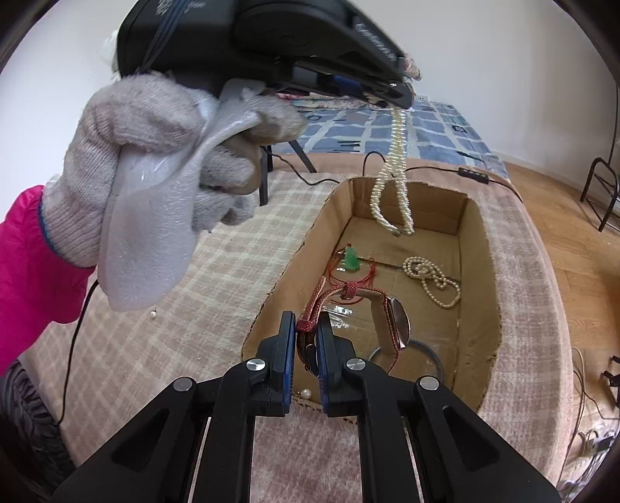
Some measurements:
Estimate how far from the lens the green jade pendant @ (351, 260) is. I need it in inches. 10.4
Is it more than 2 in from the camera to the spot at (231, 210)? yes
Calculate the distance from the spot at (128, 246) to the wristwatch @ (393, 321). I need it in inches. 5.2
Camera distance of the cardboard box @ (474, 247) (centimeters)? 20.4
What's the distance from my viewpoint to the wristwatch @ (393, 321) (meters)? 0.116
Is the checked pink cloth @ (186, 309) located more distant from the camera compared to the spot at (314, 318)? yes
